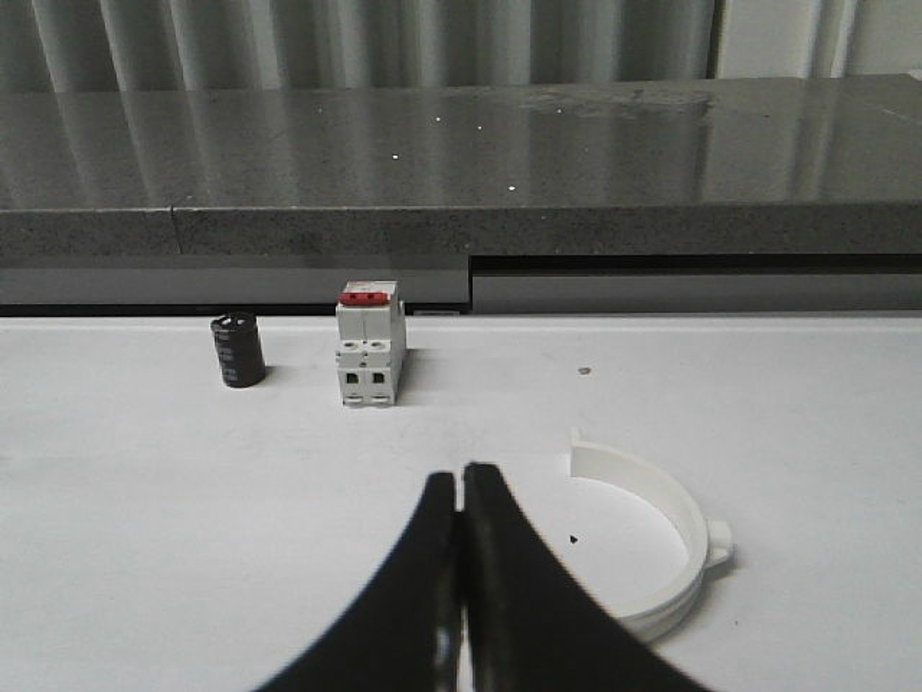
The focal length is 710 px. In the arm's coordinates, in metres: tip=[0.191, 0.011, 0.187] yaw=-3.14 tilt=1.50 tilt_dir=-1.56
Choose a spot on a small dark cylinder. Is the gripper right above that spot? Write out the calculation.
Small dark cylinder: pixel (235, 332)
Spot straight below the gripper: below the picture
Error right in the picture: about -0.161 m
Error up in the picture: about 0.343 m
Picture right, in the arm's axes = (cos(yaw), sin(yaw)) = (cos(-3.14), sin(-3.14)) = (-1.000, -0.002)
Picture up, in the arm's axes = (-sin(yaw), cos(yaw)) = (0.002, -1.000)
Move = error right * picture right + error up * picture up = -0.161 * (-1.000, -0.002) + 0.343 * (0.002, -1.000) = (0.162, -0.343) m
New position = tip + move = (0.191, 0.011) + (0.162, -0.343) = (0.353, -0.332) m
Length of the move = sqrt(0.162^2 + (-0.343)^2) = 0.379 m
Lined up (within 0.02 m)? 0.379 >= 0.02, so no
